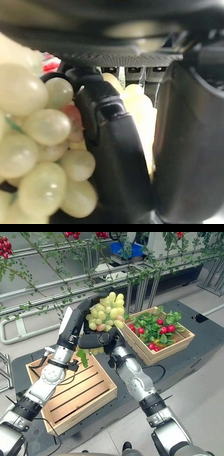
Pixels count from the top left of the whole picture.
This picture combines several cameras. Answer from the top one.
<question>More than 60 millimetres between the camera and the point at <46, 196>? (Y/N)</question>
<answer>Y.</answer>
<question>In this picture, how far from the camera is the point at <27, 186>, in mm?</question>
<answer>84</answer>
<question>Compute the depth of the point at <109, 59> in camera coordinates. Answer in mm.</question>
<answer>74</answer>
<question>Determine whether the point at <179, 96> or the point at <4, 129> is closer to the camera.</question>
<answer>point at <179, 96></answer>
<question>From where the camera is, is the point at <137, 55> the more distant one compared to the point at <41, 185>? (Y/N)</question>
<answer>N.</answer>
